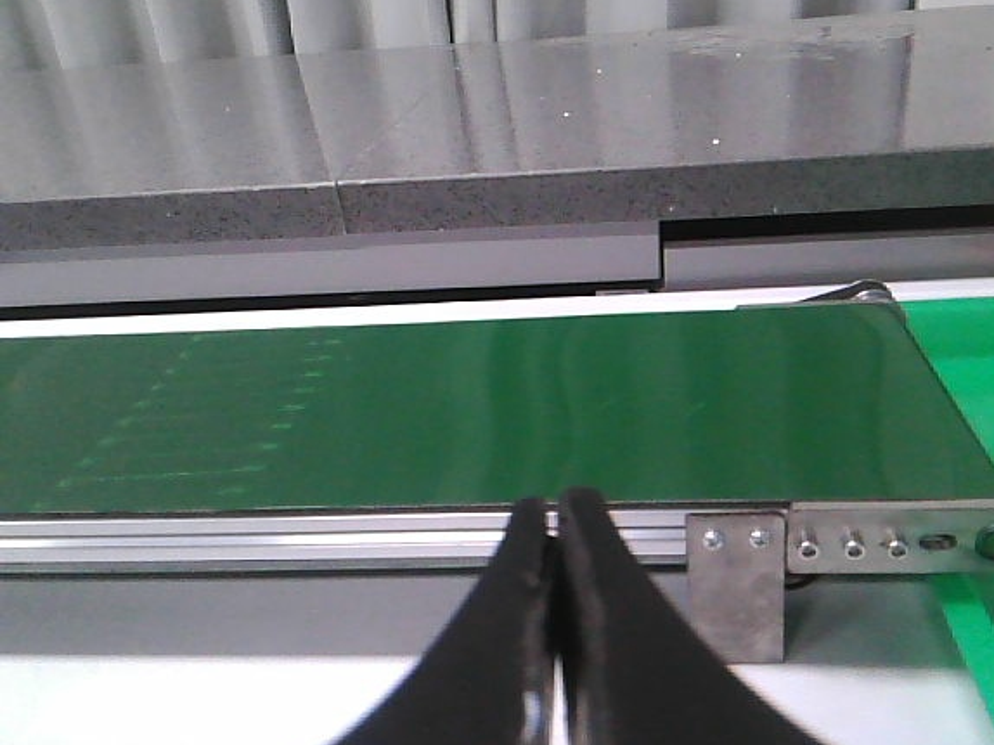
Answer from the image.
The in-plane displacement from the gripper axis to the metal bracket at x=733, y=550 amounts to 0.056 meters right and 0.090 meters down.
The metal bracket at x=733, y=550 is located 0.168 meters from the end effector's fingertips.
